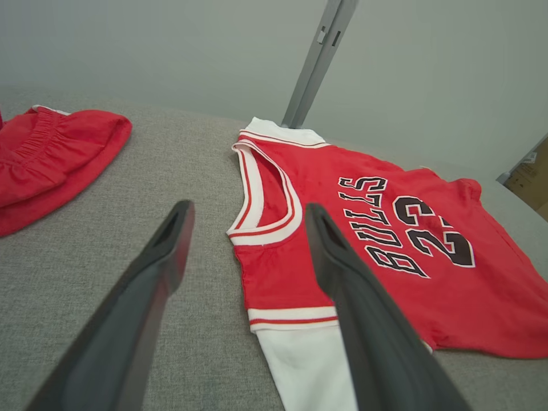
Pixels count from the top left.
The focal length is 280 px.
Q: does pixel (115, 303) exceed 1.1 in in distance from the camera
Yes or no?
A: Yes.
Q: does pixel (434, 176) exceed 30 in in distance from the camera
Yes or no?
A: No.
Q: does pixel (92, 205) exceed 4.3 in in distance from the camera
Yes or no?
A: Yes.
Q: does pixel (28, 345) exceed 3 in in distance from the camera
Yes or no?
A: Yes.
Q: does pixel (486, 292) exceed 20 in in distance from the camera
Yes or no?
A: No.
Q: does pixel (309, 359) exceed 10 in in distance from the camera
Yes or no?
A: No.
